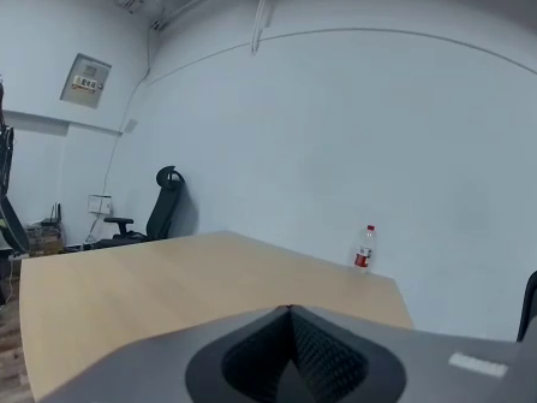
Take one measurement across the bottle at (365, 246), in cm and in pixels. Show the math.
Physical size ≈ 21.6 cm
Endpoints: (359, 269), (372, 225)
Size in pixels = √((372 − 359)² + (269 − 225)²) = 46 px
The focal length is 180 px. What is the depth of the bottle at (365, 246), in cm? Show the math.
Depth = focal length × physical size / size in pixels = 180 × 21.6 / 46 = 84.5 cm
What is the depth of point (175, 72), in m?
1.38
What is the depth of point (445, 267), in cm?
72.3
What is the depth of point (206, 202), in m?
1.23
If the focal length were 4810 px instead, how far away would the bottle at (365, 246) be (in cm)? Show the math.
Depth = focal length × physical size / size in pixels = 4810 × 21.6 / 46 = 2258.6 cm
